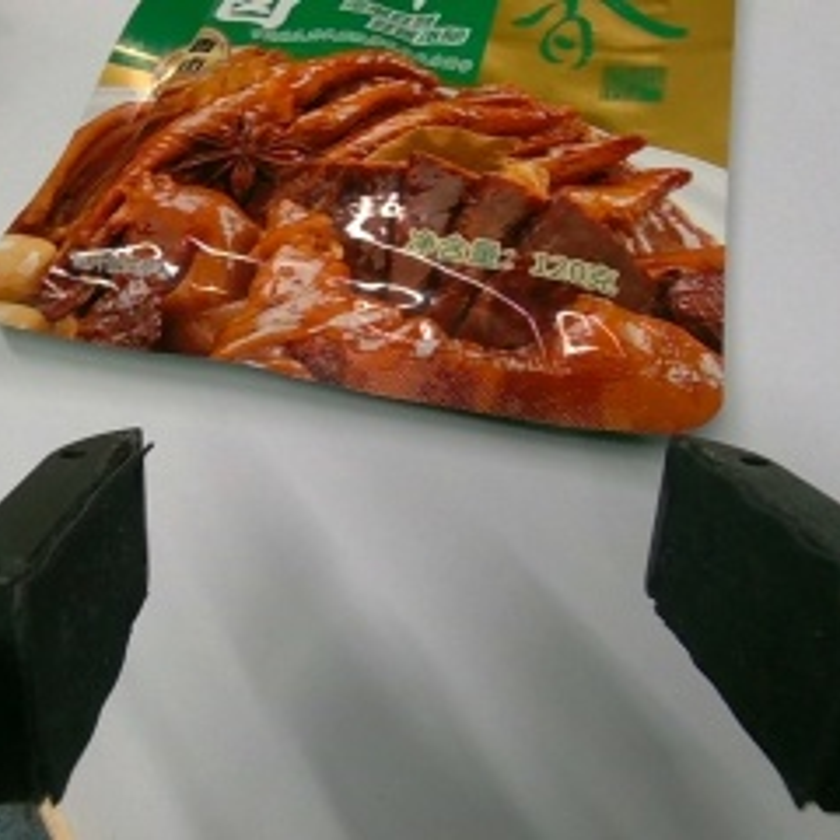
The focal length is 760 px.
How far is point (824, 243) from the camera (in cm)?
15.4
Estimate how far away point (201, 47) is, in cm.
20.8
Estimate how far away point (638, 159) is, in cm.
17.1
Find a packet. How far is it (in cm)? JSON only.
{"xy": [379, 201], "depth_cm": 16.7}
